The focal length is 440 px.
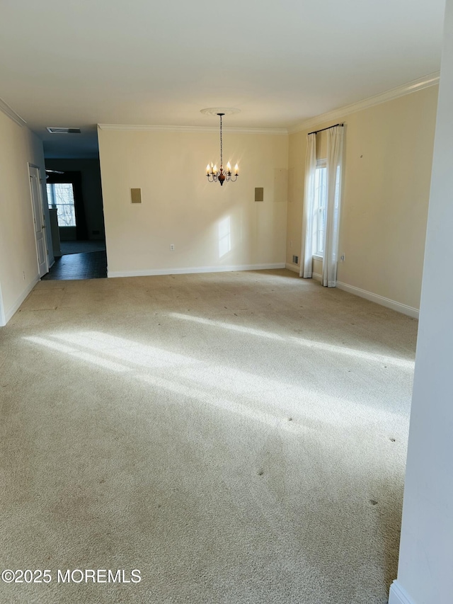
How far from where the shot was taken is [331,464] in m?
2.47

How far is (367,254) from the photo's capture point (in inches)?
250

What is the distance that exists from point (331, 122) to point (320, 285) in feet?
8.60

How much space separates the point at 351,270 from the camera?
6.78 m

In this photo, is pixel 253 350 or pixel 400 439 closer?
pixel 400 439

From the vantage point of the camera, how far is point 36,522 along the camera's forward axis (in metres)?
2.04

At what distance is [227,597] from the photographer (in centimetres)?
166

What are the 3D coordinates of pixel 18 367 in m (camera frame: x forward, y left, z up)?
(3.89, 1.86, -0.59)

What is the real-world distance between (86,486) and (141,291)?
4.87 meters

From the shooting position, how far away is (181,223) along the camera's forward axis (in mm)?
8398

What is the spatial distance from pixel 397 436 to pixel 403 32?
315cm

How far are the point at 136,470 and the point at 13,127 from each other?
605 centimetres

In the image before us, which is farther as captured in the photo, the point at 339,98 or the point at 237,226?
the point at 237,226

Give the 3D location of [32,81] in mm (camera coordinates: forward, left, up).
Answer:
(4719, 2090, 2377)

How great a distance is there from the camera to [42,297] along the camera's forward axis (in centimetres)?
664

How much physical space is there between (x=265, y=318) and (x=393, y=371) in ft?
6.42

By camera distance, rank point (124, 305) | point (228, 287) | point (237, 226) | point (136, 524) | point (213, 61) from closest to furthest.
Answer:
1. point (136, 524)
2. point (213, 61)
3. point (124, 305)
4. point (228, 287)
5. point (237, 226)

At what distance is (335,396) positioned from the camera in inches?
131

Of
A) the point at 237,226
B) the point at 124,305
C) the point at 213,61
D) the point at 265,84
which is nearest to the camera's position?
the point at 213,61

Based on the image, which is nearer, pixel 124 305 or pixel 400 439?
pixel 400 439

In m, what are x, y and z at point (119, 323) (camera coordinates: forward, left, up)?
(5.24, 1.28, -0.26)

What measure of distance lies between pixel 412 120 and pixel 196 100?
2.72 meters

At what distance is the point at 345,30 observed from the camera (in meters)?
3.47
